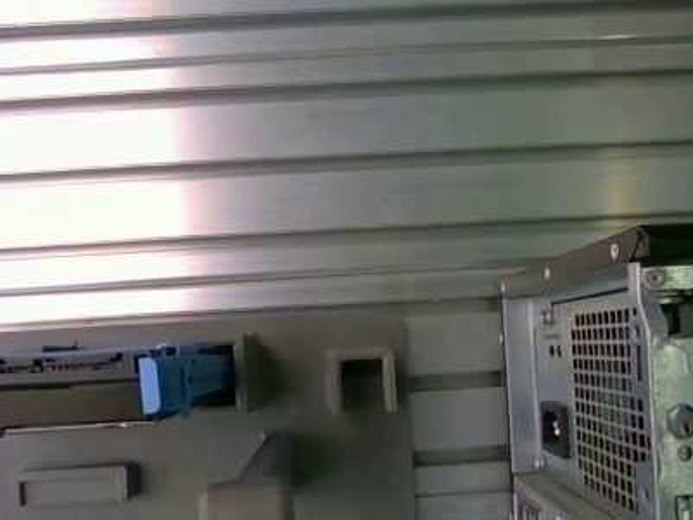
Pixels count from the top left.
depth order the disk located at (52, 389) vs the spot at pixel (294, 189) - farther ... the spot at pixel (294, 189)
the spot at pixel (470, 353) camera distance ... 361 mm
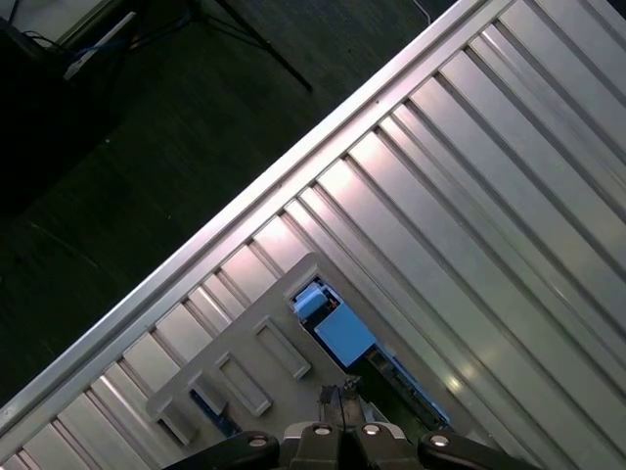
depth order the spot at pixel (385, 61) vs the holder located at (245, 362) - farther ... the spot at pixel (385, 61)
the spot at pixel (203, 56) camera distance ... 1192 mm
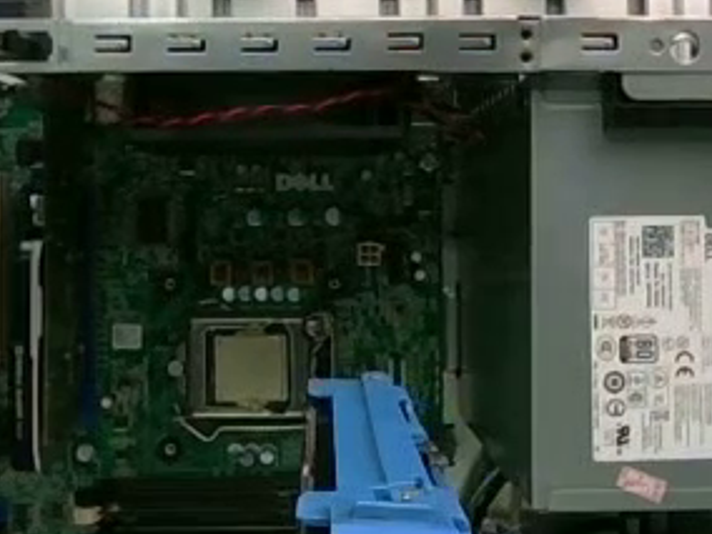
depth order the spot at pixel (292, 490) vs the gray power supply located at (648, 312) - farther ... the spot at pixel (292, 490)
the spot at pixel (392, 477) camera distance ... 170 mm
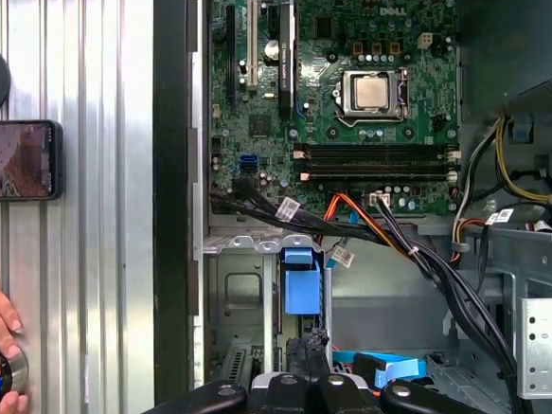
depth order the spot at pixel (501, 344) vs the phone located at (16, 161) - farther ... the phone located at (16, 161)
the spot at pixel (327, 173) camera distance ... 353 mm
